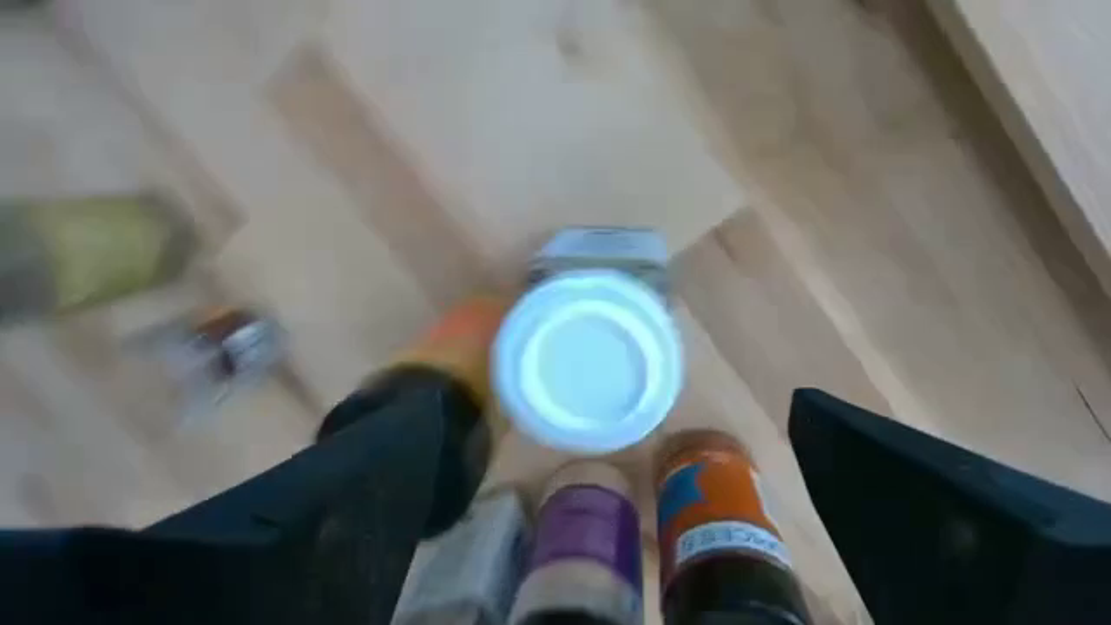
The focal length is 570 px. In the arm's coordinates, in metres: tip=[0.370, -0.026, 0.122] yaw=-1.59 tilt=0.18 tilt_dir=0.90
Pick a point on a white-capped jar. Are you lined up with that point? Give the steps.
White-capped jar: at (587, 363)
Where the gripper would land: (626, 373)
Offset right in the picture ≈ -0.010 m
Offset up in the picture ≈ 0.002 m
Picture right, in the arm's axes = (cos(yaw), sin(yaw)) = (cos(-1.59), sin(-1.59)) = (-0.019, -1.000)
Picture up, in the arm's axes = (-sin(yaw), cos(yaw)) = (1.000, -0.019)
Move = offset right * picture right + offset up * picture up = -0.010 * (-0.019, -1.000) + 0.002 * (1.000, -0.019) = (0.002, 0.010) m
New position = tip + move = (0.370, -0.026) + (0.002, 0.010) = (0.372, -0.016) m
Distance to move = sqrt(0.002^2 + 0.010^2) = 0.010 m
Lined up (within 0.02 m)? 0.010 < 0.02, so yes
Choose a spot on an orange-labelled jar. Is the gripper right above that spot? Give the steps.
Orange-labelled jar: at (710, 504)
Where the gripper would land: (626, 373)
Offset right in the picture ≈ 0.027 m
Offset up in the picture ≈ -0.064 m
Picture right, in the arm's axes = (cos(yaw), sin(yaw)) = (cos(-1.59), sin(-1.59)) = (-0.019, -1.000)
Picture up, in the arm's axes = (-sin(yaw), cos(yaw)) = (1.000, -0.019)
Move = offset right * picture right + offset up * picture up = 0.027 * (-0.019, -1.000) + (-0.064) * (1.000, -0.019) = (-0.065, -0.026) m
New position = tip + move = (0.370, -0.026) + (-0.065, -0.026) = (0.305, -0.052) m
Distance to move = sqrt((-0.065)^2 + (-0.026)^2) = 0.070 m
Lined up (within 0.02 m)? 0.070 >= 0.02, so no
